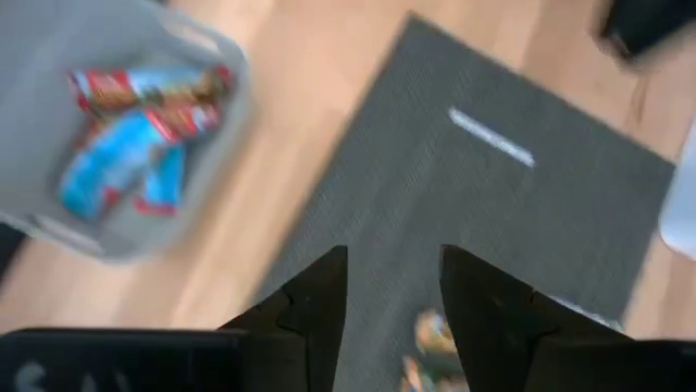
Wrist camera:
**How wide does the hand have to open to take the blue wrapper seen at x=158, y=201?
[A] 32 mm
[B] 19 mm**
A

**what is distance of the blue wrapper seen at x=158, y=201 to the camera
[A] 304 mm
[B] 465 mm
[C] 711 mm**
A

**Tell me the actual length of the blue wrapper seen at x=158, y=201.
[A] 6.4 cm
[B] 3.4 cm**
A

